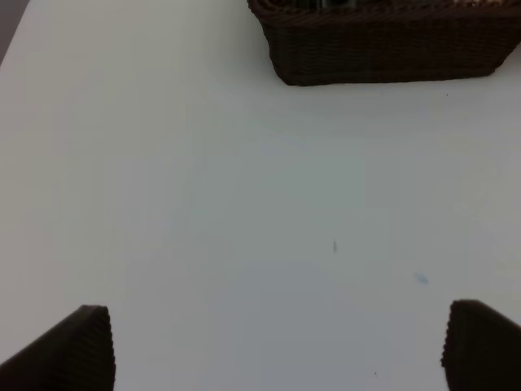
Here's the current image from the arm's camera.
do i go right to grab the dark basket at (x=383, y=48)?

Yes

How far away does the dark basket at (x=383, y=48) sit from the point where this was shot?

0.48 meters

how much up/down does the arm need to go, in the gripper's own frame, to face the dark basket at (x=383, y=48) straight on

0.02 meters up

